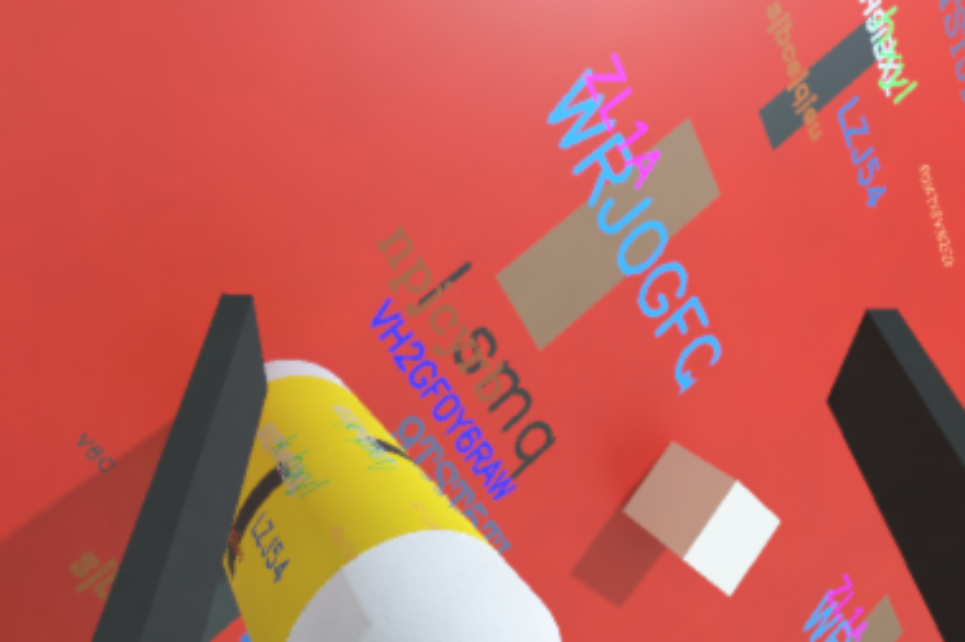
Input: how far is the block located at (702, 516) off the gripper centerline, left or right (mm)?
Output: Right by 91 millimeters.
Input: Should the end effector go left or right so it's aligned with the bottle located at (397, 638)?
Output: Left.
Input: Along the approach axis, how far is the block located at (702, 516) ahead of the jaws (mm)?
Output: 131 millimeters.
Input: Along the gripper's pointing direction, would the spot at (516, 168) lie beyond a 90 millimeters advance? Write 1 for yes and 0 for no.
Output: 1
